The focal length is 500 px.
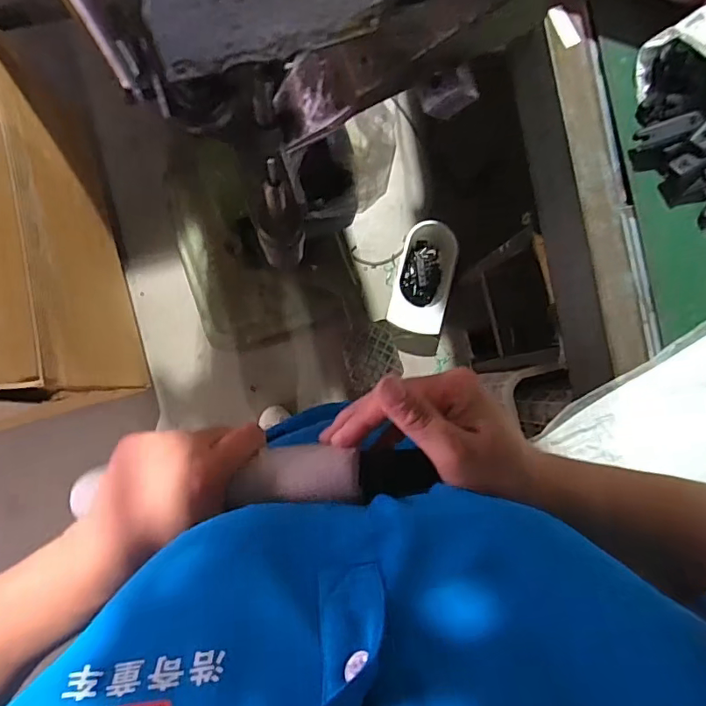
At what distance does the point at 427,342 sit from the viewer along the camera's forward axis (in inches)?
57.20

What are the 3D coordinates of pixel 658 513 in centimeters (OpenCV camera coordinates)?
(18.0, 9.5, 29.4)

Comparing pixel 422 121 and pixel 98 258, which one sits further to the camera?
pixel 422 121

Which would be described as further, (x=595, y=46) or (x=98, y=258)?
(x=98, y=258)

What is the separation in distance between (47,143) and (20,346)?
18.20 inches

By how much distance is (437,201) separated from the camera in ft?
5.737

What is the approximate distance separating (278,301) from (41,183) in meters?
0.595

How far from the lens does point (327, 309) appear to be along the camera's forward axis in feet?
4.267

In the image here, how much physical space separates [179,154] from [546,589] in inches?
52.66

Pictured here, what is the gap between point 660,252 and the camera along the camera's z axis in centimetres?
60.0

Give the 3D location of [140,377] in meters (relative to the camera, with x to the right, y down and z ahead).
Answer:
(-0.506, 0.059, 1.184)

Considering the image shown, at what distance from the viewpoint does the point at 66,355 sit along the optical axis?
0.838 meters

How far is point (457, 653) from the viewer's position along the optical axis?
181 mm

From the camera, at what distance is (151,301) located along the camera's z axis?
4.497 feet

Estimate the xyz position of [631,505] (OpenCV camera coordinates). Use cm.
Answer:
(16.7, 9.2, 29.9)

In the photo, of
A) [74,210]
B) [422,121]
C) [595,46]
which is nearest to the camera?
[595,46]

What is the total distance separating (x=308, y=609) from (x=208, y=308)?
1188mm

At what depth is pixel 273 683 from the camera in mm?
179

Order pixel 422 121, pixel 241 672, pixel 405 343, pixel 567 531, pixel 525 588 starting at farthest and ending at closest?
pixel 422 121, pixel 405 343, pixel 567 531, pixel 525 588, pixel 241 672

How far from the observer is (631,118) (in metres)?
0.607

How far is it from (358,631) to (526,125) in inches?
25.88

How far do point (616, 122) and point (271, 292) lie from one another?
898 mm

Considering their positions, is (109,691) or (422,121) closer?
(109,691)
